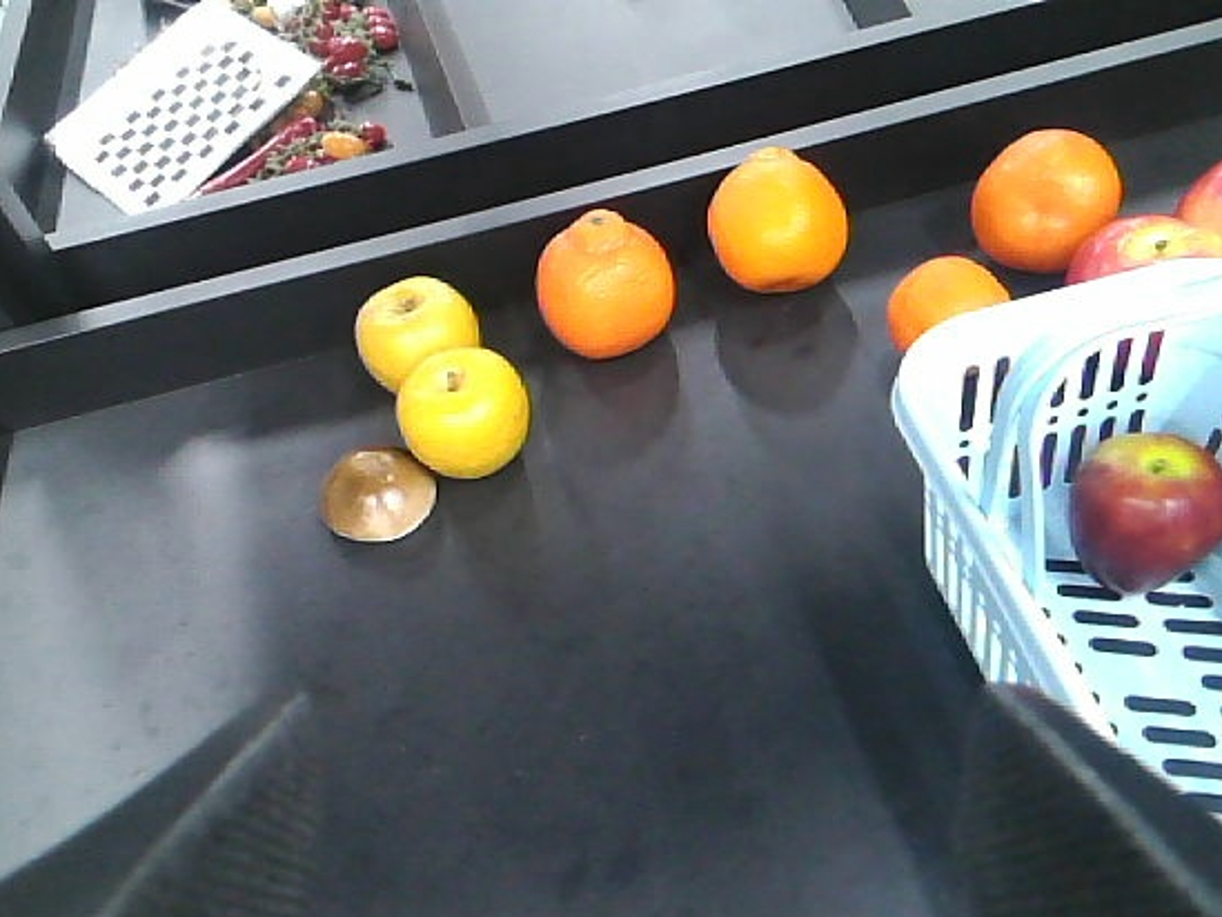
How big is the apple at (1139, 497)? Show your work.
True size ≈ 7.2 cm
Endpoints: (1104, 444), (1186, 568)
Size in pixels = sqrt((1186 - 1104)^2 + (568 - 444)^2) = 149 px
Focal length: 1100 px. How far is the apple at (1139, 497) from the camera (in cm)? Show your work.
Distance from the camera = focal length * true size / size in pixels = 1100 * 7.2 / 149 = 53.2 cm
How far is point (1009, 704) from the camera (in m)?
0.11
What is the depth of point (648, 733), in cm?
57.2
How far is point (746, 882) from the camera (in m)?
0.52
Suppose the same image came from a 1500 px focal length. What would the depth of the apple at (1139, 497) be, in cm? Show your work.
Distance from the camera = focal length * true size / size in pixels = 1500 * 7.2 / 149 = 72.5 cm
